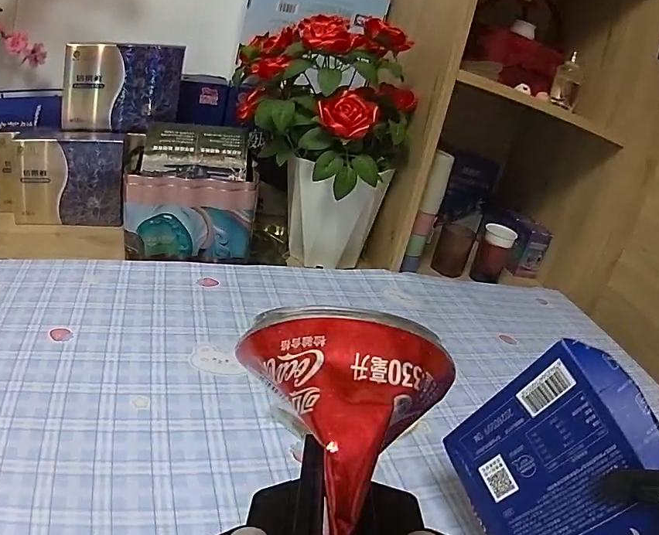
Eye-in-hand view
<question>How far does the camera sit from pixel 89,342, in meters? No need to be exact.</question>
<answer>I'd say 0.48 m.</answer>
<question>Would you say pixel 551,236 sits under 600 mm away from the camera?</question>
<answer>No.</answer>
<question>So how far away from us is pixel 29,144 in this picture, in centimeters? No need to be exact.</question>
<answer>I'd estimate 69 cm.</answer>
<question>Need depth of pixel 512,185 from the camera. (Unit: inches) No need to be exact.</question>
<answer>Maybe 44 in.</answer>
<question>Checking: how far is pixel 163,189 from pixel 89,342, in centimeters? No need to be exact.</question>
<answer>They're about 26 cm apart.</answer>
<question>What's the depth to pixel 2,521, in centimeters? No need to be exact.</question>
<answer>Looks like 26 cm.</answer>
